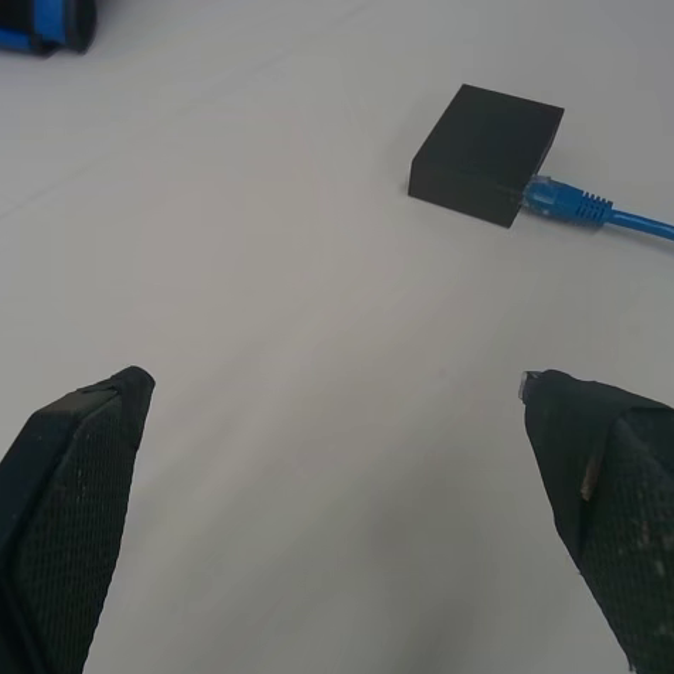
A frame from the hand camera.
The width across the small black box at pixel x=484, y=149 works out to 44 millimetres.
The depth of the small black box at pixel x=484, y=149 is 218 millimetres.
